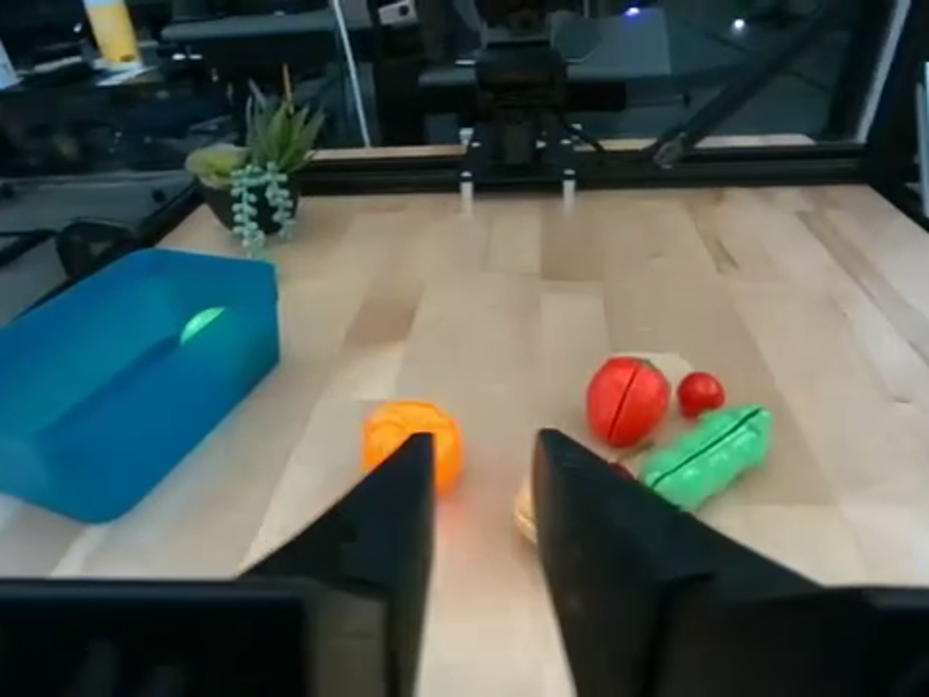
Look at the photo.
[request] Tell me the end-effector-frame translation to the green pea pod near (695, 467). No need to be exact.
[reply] It's 11 centimetres right, 9 centimetres down and 16 centimetres forward.
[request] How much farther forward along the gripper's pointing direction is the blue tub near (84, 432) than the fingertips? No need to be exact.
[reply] I'd say 16 centimetres.
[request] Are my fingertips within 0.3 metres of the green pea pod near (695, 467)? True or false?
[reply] True
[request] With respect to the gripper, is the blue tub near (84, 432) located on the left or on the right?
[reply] From what I can see, left.
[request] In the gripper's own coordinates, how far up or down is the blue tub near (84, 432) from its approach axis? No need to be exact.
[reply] In the tool frame, the vertical correction needed to align with the blue tub near (84, 432) is 8 centimetres down.
